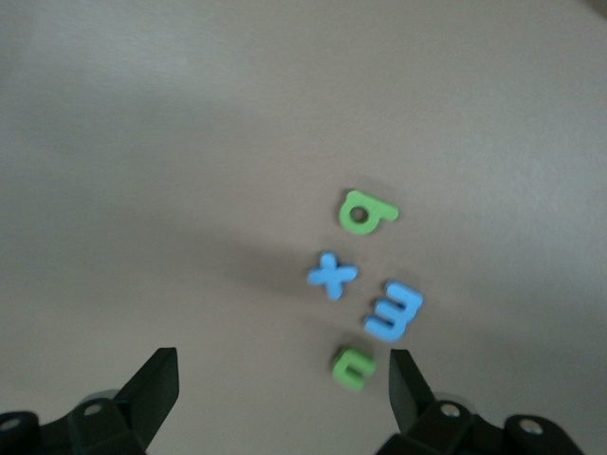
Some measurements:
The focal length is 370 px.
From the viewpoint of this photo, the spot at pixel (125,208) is 23 centimeters away.
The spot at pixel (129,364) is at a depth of 26 centimeters.
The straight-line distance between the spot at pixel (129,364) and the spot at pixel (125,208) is 11 centimeters.
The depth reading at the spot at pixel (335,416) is 26 centimeters.
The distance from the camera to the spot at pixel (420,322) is 24 centimeters.
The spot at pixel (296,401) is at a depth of 25 centimeters.
